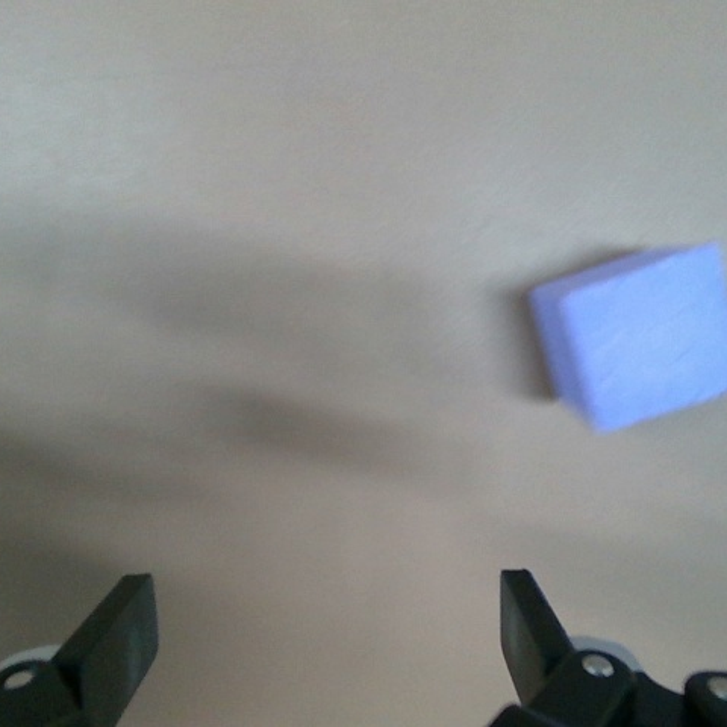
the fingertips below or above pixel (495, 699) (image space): Above.
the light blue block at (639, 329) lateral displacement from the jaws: Right 5 inches.
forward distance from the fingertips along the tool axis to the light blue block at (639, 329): 3 inches.
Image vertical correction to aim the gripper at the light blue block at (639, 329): Up.
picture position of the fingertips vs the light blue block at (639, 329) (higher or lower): Lower.
